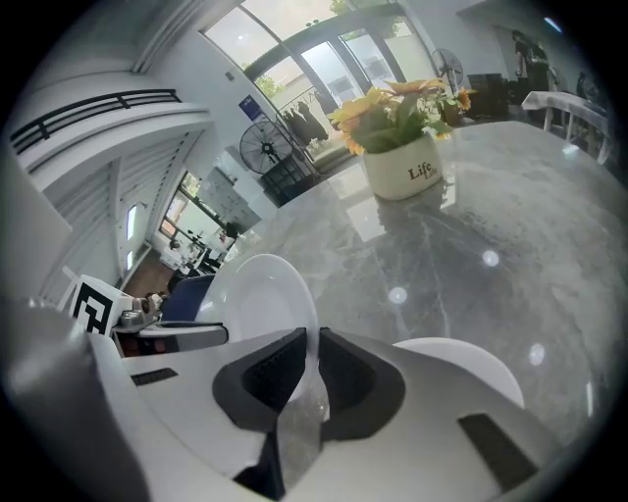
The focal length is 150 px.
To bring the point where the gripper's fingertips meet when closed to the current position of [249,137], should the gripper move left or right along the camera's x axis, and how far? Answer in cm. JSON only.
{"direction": "left", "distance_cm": 109.4}

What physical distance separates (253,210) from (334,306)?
3.28 m

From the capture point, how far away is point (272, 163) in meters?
2.58

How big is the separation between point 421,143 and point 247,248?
515 mm

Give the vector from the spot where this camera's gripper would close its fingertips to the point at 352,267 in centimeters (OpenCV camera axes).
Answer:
(5.7, -3.5, 8.3)

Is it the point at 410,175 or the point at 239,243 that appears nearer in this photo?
the point at 410,175

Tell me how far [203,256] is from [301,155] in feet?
9.94

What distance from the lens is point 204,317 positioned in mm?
376

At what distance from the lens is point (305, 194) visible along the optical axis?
46.6 centimetres

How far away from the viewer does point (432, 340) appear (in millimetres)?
87

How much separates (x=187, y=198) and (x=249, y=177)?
7.672 ft

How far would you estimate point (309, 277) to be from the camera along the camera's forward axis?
22.0 cm

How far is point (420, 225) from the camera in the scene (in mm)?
163

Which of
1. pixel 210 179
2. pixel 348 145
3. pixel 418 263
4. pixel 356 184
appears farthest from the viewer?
pixel 210 179

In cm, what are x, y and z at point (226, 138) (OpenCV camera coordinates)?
(-177.8, -230.7, 223.4)

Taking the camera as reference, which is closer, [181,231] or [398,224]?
[398,224]

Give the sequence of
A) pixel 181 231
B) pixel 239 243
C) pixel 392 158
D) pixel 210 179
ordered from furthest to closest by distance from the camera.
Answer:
pixel 181 231 → pixel 210 179 → pixel 239 243 → pixel 392 158

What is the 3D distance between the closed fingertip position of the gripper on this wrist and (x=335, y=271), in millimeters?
105

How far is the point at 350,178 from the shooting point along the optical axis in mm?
351

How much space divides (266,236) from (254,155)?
2.61m

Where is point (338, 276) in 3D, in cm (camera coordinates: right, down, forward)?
(3.1, 3.0, 19.3)

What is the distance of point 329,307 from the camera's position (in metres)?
0.17

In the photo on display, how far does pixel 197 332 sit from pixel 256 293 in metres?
0.08

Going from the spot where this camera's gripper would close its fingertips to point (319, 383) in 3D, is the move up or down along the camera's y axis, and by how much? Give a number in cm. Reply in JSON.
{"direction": "down", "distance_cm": 8.9}

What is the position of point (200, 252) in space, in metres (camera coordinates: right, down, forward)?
(-2.886, -0.022, 3.170)

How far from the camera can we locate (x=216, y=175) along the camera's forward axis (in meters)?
2.45

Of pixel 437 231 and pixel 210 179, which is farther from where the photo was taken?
pixel 210 179
